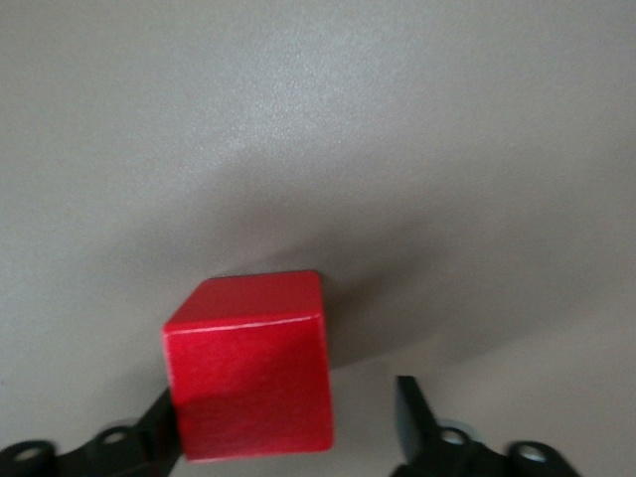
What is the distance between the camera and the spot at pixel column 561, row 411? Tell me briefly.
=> 17.7 centimeters, roughly.
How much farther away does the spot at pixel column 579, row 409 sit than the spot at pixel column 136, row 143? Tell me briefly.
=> Roughly 3.1 centimeters.
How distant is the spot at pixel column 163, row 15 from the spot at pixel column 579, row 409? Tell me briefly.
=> Close to 24.2 centimeters.
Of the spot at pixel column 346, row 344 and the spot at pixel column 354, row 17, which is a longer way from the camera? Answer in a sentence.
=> It's the spot at pixel column 346, row 344.
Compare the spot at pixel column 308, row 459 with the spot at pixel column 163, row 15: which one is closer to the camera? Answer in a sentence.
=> The spot at pixel column 163, row 15 is closer to the camera.
